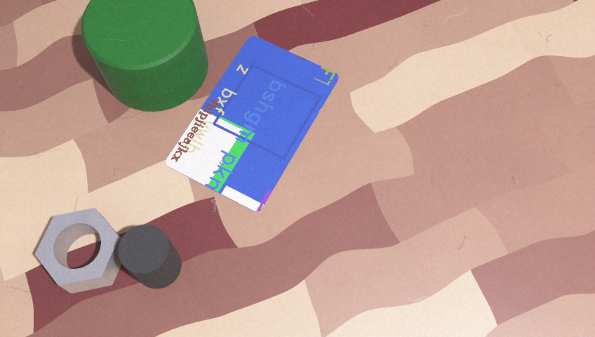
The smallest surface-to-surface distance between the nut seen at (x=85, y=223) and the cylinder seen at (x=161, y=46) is 6 centimetres.
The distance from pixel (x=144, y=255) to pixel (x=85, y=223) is 4 centimetres.
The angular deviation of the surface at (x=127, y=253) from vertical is 90°.
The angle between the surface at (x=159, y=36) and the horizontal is 0°.
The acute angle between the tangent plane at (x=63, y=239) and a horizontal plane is 90°.
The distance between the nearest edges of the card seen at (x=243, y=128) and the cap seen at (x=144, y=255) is 3 centimetres.
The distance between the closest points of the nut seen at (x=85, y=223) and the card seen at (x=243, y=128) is 4 centimetres.
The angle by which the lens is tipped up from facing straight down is 23°.
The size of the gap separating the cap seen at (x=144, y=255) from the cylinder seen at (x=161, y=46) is 7 centimetres.
